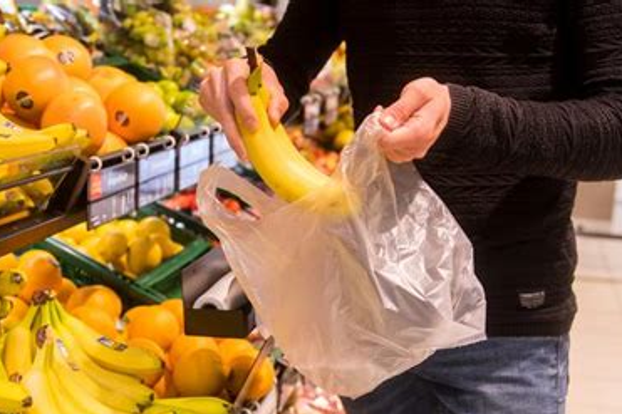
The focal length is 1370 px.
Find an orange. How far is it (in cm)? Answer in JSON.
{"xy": [34, 86], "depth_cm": 199.5}
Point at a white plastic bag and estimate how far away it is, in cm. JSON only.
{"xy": [352, 270], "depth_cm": 160.6}
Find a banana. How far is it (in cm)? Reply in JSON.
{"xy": [287, 160], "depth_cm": 160.0}
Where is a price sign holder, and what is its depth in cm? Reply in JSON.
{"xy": [111, 190], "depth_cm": 189.8}
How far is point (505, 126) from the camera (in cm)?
154.7
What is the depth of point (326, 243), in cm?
160.9
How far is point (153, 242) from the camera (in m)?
2.553
